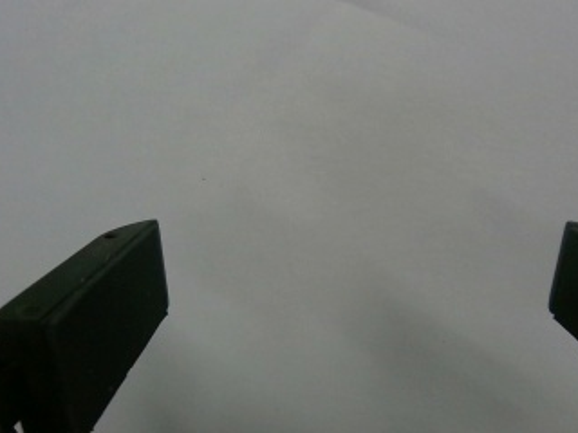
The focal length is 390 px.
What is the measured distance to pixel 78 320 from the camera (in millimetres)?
64

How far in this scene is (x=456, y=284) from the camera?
0.15 metres

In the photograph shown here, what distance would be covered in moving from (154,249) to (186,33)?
17.1 centimetres

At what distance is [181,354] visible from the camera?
150 mm

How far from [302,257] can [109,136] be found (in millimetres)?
115

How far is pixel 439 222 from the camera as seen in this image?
0.16 meters

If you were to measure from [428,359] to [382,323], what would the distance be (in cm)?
2.0

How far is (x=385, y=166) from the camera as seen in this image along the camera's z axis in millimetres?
170

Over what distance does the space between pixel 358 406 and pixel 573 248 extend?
8.8cm

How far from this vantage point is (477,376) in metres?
0.13

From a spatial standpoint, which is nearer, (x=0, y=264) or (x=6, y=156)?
(x=0, y=264)

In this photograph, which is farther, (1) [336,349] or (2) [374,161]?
(2) [374,161]

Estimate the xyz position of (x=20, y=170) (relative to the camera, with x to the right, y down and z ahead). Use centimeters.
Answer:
(-12.7, -2.2, 19.6)

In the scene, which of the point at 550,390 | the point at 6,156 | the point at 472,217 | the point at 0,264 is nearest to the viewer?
the point at 550,390

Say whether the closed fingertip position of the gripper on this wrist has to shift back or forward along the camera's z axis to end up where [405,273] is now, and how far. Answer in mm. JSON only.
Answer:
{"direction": "forward", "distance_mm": 39}

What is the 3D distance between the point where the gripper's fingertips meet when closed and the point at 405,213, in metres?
0.06

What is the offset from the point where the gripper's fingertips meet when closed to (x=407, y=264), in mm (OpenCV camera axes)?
(29, 12, 40)

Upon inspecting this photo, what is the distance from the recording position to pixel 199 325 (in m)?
0.15

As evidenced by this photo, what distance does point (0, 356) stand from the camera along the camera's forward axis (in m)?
0.06

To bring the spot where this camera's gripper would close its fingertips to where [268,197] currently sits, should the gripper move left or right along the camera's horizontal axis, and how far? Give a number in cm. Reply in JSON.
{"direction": "left", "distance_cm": 2.6}

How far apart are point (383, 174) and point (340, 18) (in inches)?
3.87

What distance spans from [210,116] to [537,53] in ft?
0.54

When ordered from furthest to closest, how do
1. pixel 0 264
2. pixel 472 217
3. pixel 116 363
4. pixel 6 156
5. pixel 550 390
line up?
pixel 6 156 > pixel 0 264 > pixel 472 217 > pixel 550 390 > pixel 116 363

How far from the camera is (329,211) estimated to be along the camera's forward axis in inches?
6.49

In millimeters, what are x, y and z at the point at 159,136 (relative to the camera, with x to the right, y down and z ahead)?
(-61, -39, 193)

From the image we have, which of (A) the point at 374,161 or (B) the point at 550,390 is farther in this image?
(A) the point at 374,161

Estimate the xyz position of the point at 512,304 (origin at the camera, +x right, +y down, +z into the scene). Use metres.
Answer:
(0.083, 0.033, 0.140)
